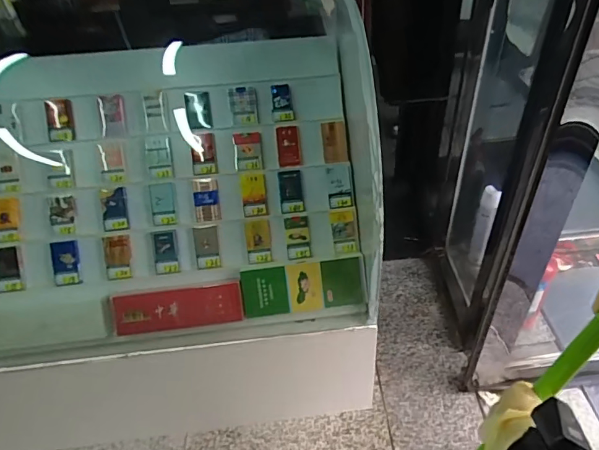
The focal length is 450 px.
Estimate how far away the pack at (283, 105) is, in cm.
111.7
